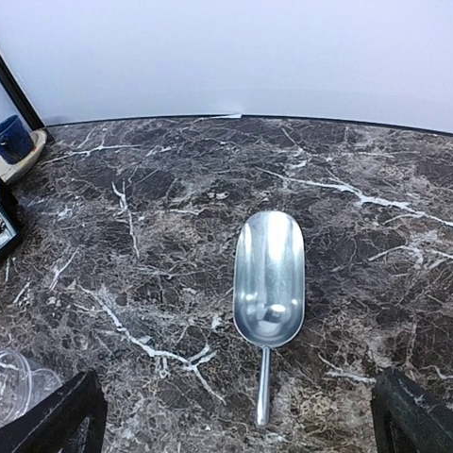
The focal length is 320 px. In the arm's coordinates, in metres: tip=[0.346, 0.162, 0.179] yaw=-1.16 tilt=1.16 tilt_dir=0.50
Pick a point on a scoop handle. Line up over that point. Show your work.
Scoop handle: at (261, 420)
Where the gripper would land: (284, 428)
Offset right in the picture ≈ -0.017 m
Offset up in the picture ≈ 0.007 m
Picture right, in the arm's axes = (cos(yaw), sin(yaw)) = (cos(-1.16), sin(-1.16)) = (0.399, -0.917)
Picture up, in the arm's axes = (-sin(yaw), cos(yaw)) = (0.917, 0.399)
Move = offset right * picture right + offset up * picture up = -0.017 * (0.399, -0.917) + 0.007 * (0.917, 0.399) = (0.000, 0.018) m
New position = tip + move = (0.346, 0.162) + (0.000, 0.018) = (0.346, 0.180) m
Length of the move = sqrt(0.000^2 + 0.018^2) = 0.018 m
Already lined up (within 0.02 m)? 0.018 < 0.02, so yes
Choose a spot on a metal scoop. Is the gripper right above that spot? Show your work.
Metal scoop: at (270, 257)
Where the gripper would land: (284, 428)
Offset right in the picture ≈ 0.002 m
Offset up in the picture ≈ 0.130 m
Picture right, in the arm's axes = (cos(yaw), sin(yaw)) = (cos(-1.16), sin(-1.16)) = (0.399, -0.917)
Picture up, in the arm's axes = (-sin(yaw), cos(yaw)) = (0.917, 0.399)
Move = offset right * picture right + offset up * picture up = 0.002 * (0.399, -0.917) + 0.130 * (0.917, 0.399) = (0.120, 0.050) m
New position = tip + move = (0.346, 0.162) + (0.120, 0.050) = (0.466, 0.212) m
Length of the move = sqrt(0.120^2 + 0.050^2) = 0.130 m
Lined up (within 0.02 m)? 0.130 >= 0.02, so no
